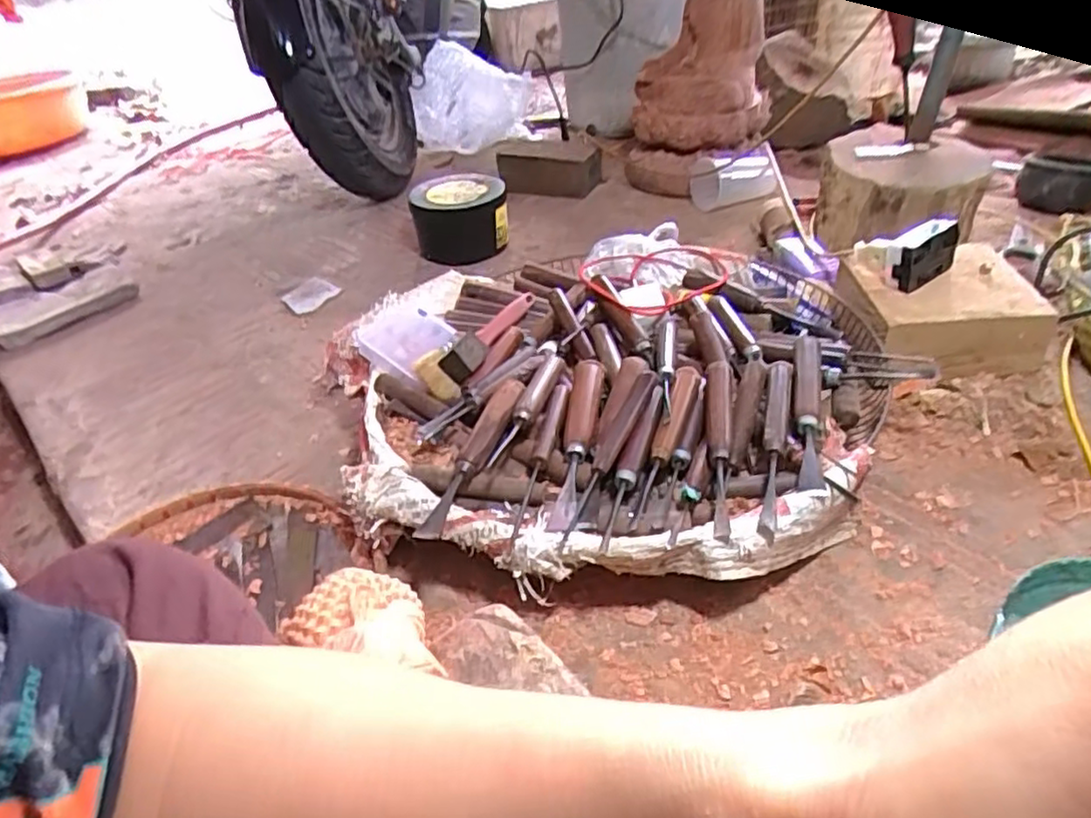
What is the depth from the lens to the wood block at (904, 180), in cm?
89.8
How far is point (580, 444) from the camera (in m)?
0.550
